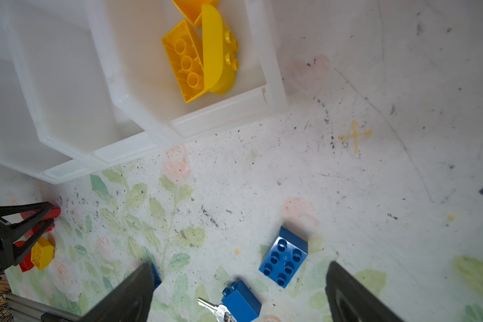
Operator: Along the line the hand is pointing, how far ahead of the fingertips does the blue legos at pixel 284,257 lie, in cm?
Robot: approximately 6.5 centimeters
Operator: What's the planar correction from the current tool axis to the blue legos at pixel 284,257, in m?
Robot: right 0.044 meters, then down 0.072 meters
